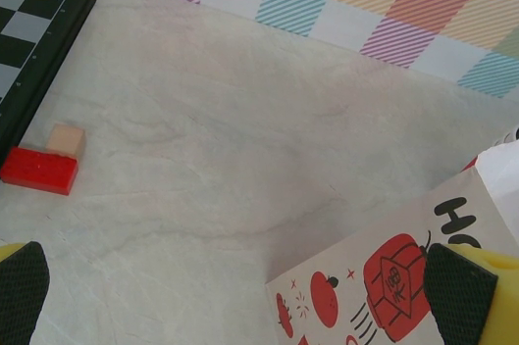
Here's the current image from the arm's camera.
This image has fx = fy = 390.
Let's figure out how wide the tan cube seen at (67, 140) is. Answer in inches. Leave out the unit.
1.4

How long is the red block seen at (27, 168), in inches? Leave out the unit.
2.6

The red block seen at (27, 168): how wide, in inches? Leave out the unit.
1.4

distance from the tan cube seen at (67, 140) to the red block seen at (27, 168), in inches? Leave out the unit.
1.7

